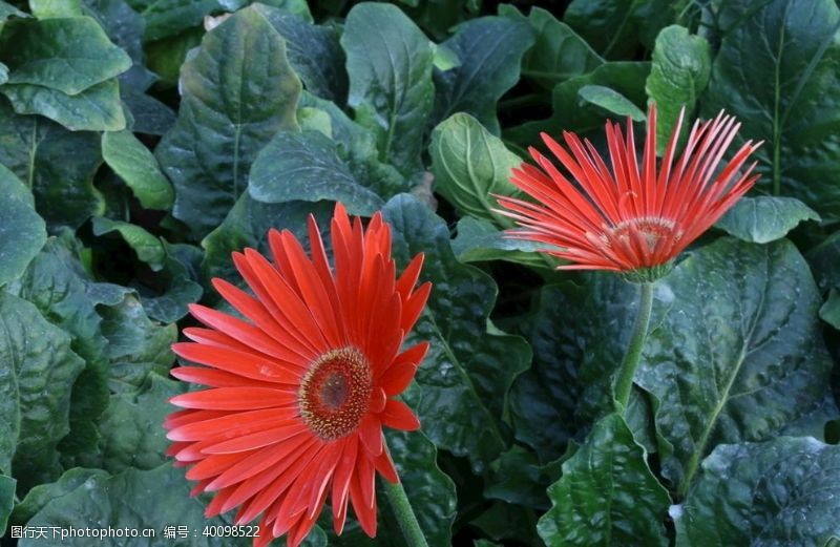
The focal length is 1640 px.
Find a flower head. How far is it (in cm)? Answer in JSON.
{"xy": [629, 196], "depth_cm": 53.4}
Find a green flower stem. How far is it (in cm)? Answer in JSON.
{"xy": [634, 346], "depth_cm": 52.3}
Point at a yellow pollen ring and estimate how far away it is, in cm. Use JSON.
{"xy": [336, 393], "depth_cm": 50.3}
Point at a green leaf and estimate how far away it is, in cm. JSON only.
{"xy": [456, 341], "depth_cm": 61.4}
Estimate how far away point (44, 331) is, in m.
0.572
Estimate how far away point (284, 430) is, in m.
0.497
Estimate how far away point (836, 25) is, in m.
0.640
